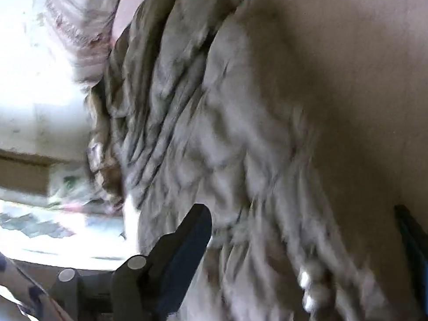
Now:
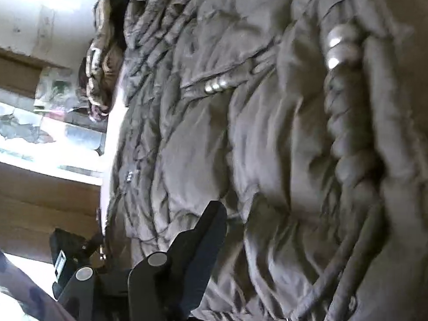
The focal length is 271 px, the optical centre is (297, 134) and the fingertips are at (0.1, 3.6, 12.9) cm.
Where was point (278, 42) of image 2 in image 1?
[246, 218]
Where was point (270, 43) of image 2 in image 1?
[239, 217]
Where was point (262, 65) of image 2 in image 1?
[237, 234]
